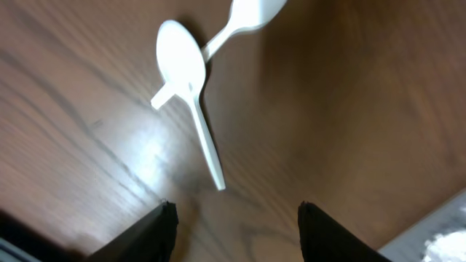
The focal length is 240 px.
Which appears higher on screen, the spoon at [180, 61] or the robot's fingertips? The spoon at [180, 61]
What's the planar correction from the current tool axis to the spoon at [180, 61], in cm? left: 4.5; up: 3.8
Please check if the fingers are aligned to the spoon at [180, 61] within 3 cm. No
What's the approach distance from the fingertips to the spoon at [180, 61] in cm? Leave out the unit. 13.2
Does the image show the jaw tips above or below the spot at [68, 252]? Above
